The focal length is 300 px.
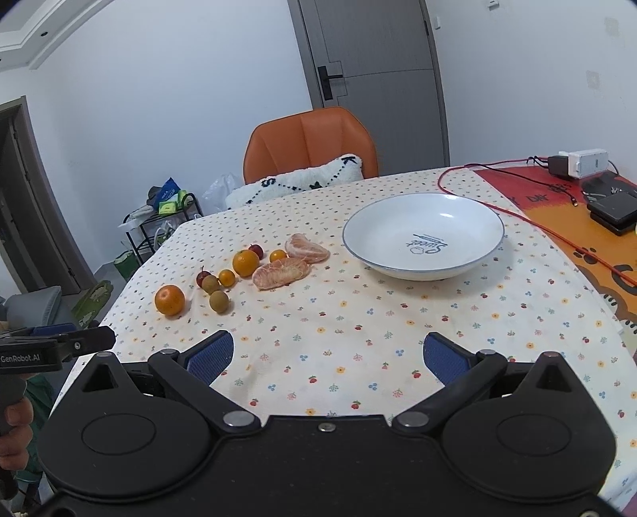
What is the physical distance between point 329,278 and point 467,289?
0.17 meters

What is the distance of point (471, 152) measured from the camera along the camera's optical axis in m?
1.54

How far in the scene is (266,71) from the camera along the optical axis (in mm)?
1639

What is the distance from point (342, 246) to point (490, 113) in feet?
4.29

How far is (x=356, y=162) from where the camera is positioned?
0.99 metres

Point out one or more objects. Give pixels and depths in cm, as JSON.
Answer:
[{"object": "empty white bowl", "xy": [423, 234], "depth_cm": 40.7}]

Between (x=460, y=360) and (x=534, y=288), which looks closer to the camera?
(x=460, y=360)

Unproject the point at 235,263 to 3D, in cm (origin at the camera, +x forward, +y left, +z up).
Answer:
(41.1, 13.1, -0.1)

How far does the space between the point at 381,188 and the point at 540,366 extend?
57.2 cm

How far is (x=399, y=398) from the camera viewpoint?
0.709 ft

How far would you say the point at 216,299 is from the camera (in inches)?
13.95

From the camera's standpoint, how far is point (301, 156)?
1.07 meters

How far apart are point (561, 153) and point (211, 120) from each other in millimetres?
2027

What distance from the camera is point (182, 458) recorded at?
0.04 metres

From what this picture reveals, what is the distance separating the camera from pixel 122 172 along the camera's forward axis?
1939 mm

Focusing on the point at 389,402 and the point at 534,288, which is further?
the point at 534,288

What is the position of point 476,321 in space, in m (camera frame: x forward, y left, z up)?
(0.262, -0.146, -0.058)

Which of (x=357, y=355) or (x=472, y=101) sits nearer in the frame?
(x=357, y=355)
